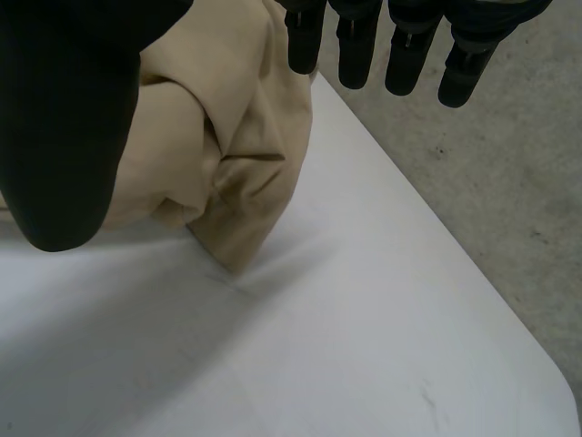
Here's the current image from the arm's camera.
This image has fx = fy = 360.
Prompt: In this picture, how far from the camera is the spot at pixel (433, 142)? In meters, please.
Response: 0.636 meters

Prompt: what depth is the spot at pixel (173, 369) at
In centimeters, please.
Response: 19.7 centimeters

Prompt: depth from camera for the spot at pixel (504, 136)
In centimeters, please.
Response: 57.5 centimeters

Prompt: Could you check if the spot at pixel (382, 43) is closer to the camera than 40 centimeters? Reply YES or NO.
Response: NO

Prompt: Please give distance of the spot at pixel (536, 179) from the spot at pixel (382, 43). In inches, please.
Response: 13.8 inches

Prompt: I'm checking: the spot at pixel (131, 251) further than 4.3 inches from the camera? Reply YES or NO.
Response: YES

